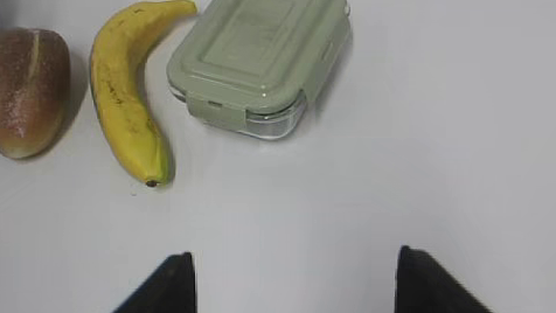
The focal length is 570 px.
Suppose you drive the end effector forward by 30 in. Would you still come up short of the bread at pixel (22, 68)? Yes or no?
no

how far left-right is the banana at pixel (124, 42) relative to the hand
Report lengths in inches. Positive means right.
-5.0

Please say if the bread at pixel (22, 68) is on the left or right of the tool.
left

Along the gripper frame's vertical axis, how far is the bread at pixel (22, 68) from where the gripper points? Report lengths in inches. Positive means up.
-1.2

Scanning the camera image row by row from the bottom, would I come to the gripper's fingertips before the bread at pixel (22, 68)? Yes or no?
yes

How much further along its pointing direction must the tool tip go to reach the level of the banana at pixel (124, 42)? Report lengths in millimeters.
362

